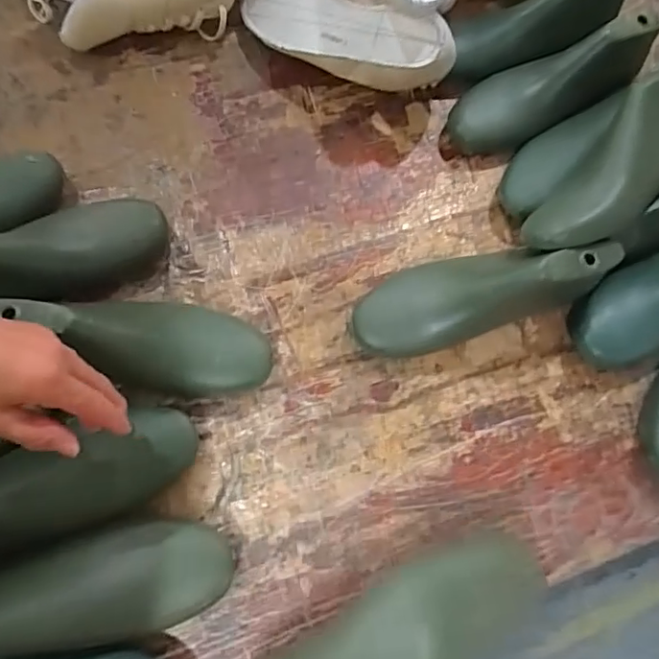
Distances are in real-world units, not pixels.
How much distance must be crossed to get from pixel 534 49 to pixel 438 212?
0.22 meters

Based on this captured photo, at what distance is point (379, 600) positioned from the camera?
46.4 cm

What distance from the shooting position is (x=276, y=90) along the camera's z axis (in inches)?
24.68

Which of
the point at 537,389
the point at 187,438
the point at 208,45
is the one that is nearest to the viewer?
the point at 187,438

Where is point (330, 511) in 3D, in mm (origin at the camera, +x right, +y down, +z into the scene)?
(0, 158, 521)

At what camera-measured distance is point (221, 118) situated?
60.5cm

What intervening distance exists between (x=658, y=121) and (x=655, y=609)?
444 mm

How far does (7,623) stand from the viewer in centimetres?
39.6

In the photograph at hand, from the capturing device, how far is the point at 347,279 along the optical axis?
22.63 inches

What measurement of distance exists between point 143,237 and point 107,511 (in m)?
0.25

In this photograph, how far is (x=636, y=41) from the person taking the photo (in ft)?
1.84

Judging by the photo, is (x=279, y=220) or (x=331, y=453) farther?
(x=279, y=220)

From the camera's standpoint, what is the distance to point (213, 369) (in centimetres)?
50.6

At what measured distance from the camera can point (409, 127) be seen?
2.047ft

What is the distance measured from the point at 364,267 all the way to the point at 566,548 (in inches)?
12.29

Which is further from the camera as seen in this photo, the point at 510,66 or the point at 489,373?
the point at 510,66

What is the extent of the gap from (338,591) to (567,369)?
0.30 meters

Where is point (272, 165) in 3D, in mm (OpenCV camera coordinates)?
(-63, -182, 598)

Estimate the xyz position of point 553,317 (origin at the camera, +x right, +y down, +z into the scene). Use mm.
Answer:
(229, -15, 584)

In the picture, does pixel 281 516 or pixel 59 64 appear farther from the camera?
pixel 59 64

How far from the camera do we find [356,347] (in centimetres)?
55.8

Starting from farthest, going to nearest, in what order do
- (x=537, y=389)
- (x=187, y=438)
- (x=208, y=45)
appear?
1. (x=208, y=45)
2. (x=537, y=389)
3. (x=187, y=438)

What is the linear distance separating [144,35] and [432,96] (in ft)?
1.13
